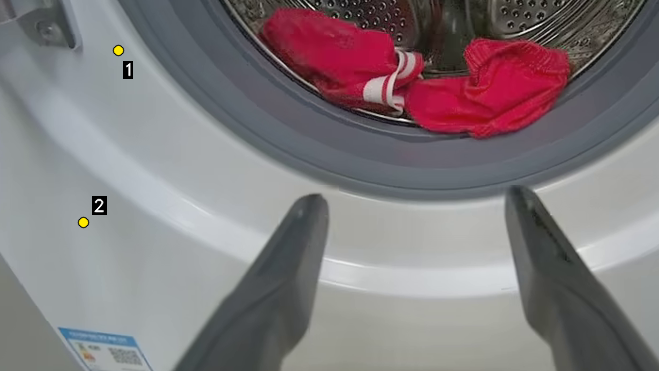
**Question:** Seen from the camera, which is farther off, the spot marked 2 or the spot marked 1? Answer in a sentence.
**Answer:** Of the spot marked 2 and the spot marked 1, the more distant from the viewpoint is the spot marked 2.

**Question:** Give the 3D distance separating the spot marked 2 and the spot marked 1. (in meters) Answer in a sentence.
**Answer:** The direct distance between the spot marked 2 and the spot marked 1 works out to 0.126 metres.

